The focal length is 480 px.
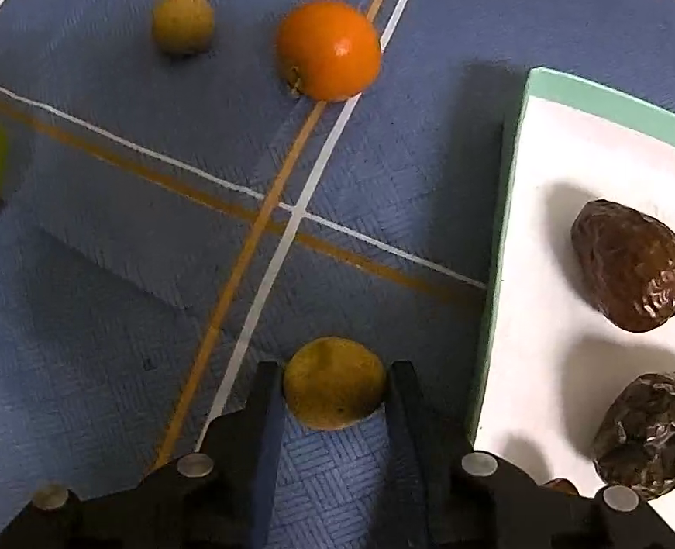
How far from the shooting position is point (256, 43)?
0.166 m

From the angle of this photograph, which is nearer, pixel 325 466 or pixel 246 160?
pixel 325 466

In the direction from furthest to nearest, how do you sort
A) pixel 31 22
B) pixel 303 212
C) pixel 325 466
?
pixel 31 22, pixel 303 212, pixel 325 466

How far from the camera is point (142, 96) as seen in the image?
15.8 centimetres

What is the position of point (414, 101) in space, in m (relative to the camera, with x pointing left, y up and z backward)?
(-0.028, 0.062, -0.161)

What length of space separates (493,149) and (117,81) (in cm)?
14.4

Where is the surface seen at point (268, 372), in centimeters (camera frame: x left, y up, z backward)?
(1.7, -2.4, -11.5)

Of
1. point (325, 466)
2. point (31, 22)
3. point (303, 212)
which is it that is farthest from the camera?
point (31, 22)

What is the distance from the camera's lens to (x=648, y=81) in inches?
6.61

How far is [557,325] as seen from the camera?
138mm

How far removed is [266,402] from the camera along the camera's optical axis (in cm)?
10.4

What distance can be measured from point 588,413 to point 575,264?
0.049 metres

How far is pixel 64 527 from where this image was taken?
60 millimetres

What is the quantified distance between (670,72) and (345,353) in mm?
202

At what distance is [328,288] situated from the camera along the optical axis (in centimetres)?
14.1

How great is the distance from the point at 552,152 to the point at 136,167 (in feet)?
0.481

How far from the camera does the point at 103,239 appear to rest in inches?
5.60

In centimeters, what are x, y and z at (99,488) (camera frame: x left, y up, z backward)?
(7.1, -6.5, -12.0)

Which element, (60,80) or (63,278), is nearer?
(63,278)

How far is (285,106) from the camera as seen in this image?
159mm

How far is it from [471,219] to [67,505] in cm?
13.6

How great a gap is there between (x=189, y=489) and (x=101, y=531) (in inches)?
0.71

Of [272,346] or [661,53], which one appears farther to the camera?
[661,53]
